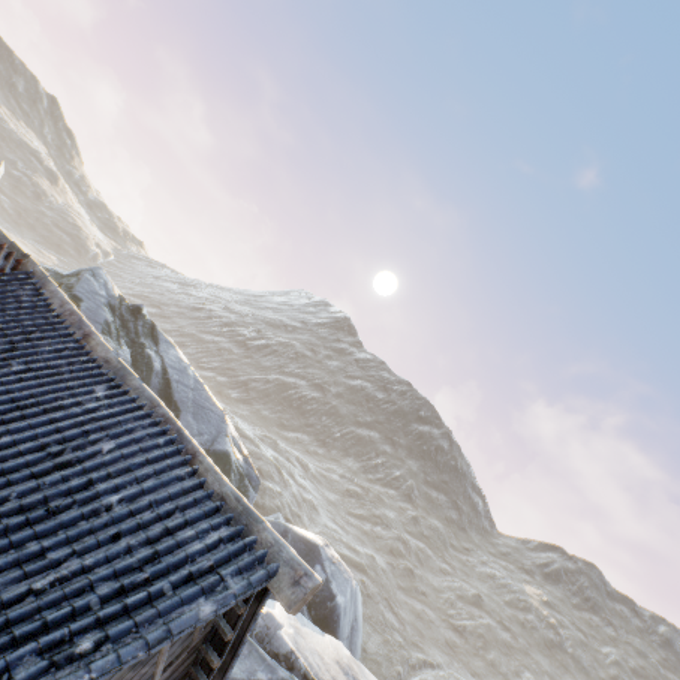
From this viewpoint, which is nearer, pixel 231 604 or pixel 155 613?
pixel 155 613

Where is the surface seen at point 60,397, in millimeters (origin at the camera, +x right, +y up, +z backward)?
(-3415, -738, -5896)

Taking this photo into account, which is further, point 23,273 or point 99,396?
point 23,273

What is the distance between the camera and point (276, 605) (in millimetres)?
19402

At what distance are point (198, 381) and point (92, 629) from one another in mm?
22069

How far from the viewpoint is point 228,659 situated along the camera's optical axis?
17.0 ft

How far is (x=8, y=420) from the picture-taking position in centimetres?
538

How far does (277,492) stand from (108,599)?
4283 cm

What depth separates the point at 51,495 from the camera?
183 inches

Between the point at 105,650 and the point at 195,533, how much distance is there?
4.11 feet

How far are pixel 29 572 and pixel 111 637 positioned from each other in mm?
945

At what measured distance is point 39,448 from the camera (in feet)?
16.9

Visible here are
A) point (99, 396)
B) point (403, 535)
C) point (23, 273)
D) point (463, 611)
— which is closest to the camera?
point (99, 396)

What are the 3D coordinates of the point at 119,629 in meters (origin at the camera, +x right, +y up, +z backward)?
(-1.76, -2.32, -3.69)

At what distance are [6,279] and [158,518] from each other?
5.61 m

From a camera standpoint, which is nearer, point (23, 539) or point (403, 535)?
point (23, 539)

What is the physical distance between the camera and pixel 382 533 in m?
64.1

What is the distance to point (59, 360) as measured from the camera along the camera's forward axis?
6.62 m

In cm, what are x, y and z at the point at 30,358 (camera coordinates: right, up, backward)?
(-408, -28, -641)

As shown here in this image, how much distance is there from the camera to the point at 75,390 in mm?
6143

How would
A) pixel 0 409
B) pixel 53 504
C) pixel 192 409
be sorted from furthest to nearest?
pixel 192 409 > pixel 0 409 > pixel 53 504

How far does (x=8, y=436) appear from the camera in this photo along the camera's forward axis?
5.21 metres

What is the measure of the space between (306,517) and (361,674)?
29.3 meters
